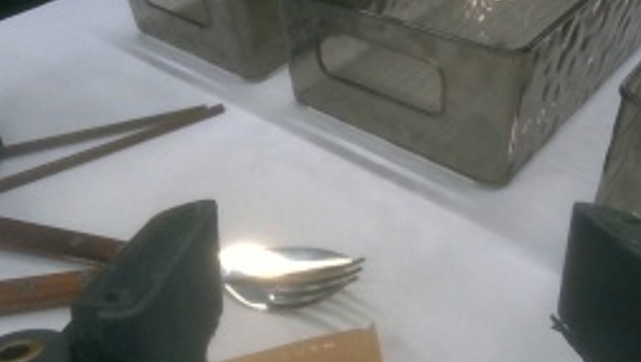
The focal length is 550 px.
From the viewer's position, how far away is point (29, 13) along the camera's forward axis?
517 millimetres

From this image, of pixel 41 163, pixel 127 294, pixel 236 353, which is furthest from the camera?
pixel 41 163

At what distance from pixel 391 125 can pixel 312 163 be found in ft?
0.157

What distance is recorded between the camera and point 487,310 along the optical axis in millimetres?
222

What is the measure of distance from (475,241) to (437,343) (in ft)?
0.189

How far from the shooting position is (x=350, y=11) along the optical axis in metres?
0.273

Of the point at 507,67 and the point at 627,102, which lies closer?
the point at 627,102

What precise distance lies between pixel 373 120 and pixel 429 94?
0.120ft

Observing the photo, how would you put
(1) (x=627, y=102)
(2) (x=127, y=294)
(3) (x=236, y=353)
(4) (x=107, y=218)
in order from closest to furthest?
(2) (x=127, y=294) < (1) (x=627, y=102) < (3) (x=236, y=353) < (4) (x=107, y=218)

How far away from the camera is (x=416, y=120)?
0.928ft

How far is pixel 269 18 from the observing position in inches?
14.28

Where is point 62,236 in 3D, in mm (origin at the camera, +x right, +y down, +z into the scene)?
(-125, 27, 271)

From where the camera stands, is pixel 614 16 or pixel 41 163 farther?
pixel 41 163

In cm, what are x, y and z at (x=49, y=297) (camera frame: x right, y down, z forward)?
(-11.9, 5.2, 24.4)

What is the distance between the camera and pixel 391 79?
0.969 ft

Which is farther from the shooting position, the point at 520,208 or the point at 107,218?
the point at 107,218

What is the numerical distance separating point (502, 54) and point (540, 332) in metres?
0.114

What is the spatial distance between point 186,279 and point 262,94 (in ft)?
0.977

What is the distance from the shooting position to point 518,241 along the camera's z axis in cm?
24.8

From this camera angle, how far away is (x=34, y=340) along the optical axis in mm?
67

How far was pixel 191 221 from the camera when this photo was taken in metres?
0.087

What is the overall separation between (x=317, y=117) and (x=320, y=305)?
0.140 meters

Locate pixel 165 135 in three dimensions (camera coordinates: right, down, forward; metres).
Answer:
(-0.095, -0.028, 0.345)
